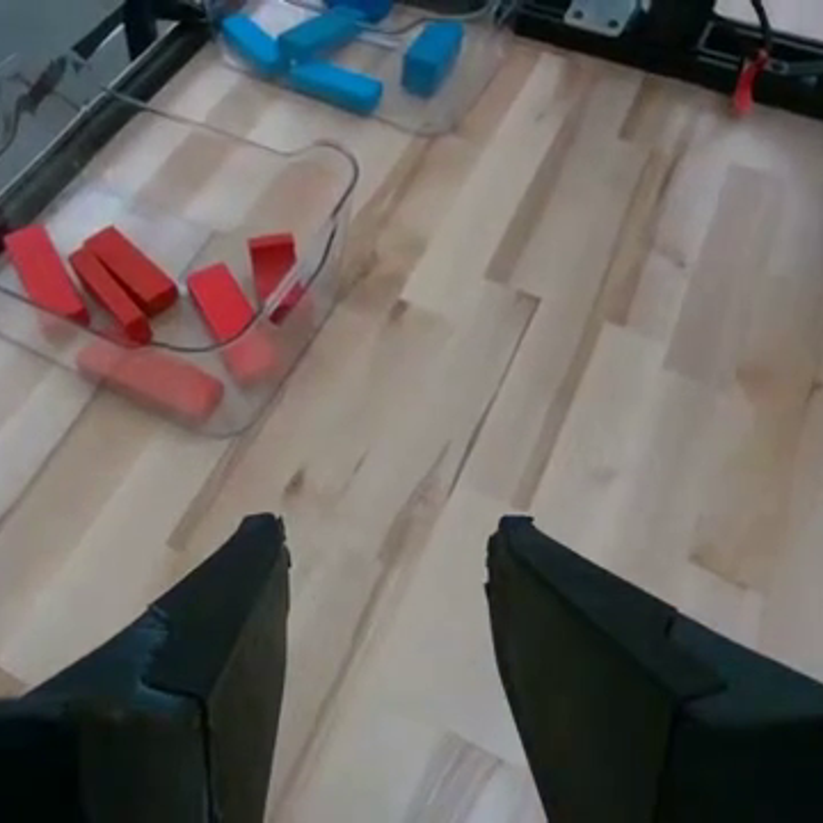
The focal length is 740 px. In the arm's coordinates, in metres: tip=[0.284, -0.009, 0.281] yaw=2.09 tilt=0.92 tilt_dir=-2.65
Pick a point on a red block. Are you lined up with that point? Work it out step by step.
Red block: pixel (129, 264)
Going straight down, the gripper lands at: (329, 783)
Offset right in the image ≈ -0.133 m
Offset up in the image ≈ 0.316 m
Image right, in the arm's axes = (cos(yaw), sin(yaw)) = (cos(2.09), sin(2.09)) = (-0.496, 0.868)
Image up, in the arm's axes = (-sin(yaw), cos(yaw)) = (-0.868, -0.496)
Move = offset right × image right + offset up × image up = -0.133 × (-0.496, 0.868) + 0.316 × (-0.868, -0.496) = (-0.208, -0.272) m
Goal = tip + move = (0.284, -0.009) + (-0.208, -0.272) = (0.076, -0.281) m
Length of the move = √((-0.208)² + (-0.272)²) = 0.342 m
Lined up (within 0.02 m)? 0.342 ≥ 0.02, so no
